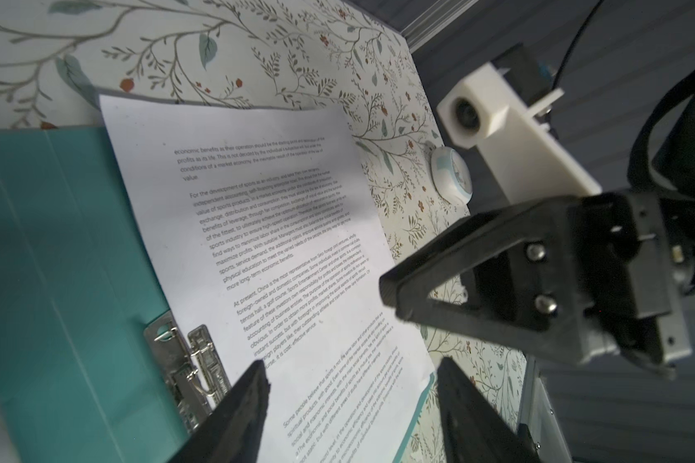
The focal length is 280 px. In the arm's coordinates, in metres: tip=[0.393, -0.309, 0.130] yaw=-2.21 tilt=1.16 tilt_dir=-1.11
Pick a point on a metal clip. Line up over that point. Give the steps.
Metal clip: pixel (192, 371)
Where the gripper would land: (211, 376)
Offset right in the image ≈ -0.012 m
Offset up in the image ≈ 0.002 m
Image right, in the arm's axes = (cos(yaw), sin(yaw)) = (cos(-2.21), sin(-2.21)) = (-0.597, -0.803)
Image up, in the arm's axes = (-sin(yaw), cos(yaw)) = (0.803, -0.597)
Move = offset right × image right + offset up × image up = -0.012 × (-0.597, -0.803) + 0.002 × (0.803, -0.597) = (0.009, 0.008) m
New position = tip + move = (0.393, -0.309) + (0.009, 0.008) = (0.402, -0.301) m
Distance to move = √(0.009² + 0.008²) = 0.012 m
Lined up to begin with (within 0.02 m)? 0.012 < 0.02, so yes
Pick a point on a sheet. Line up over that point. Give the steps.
Sheet: pixel (248, 188)
Where the gripper would land: (211, 376)
Offset right in the image ≈ -0.001 m
Offset up in the image ≈ 0.120 m
Image right, in the arm's axes = (cos(yaw), sin(yaw)) = (cos(-2.21), sin(-2.21)) = (-0.597, -0.803)
Image up, in the arm's axes = (-sin(yaw), cos(yaw)) = (0.803, -0.597)
Move = offset right × image right + offset up × image up = -0.001 × (-0.597, -0.803) + 0.120 × (0.803, -0.597) = (0.097, -0.071) m
New position = tip + move = (0.393, -0.309) + (0.097, -0.071) = (0.490, -0.380) m
Distance to move = √(0.097² + (-0.071)²) = 0.120 m
Lined up to begin with (within 0.02 m)? 0.120 ≥ 0.02, so no
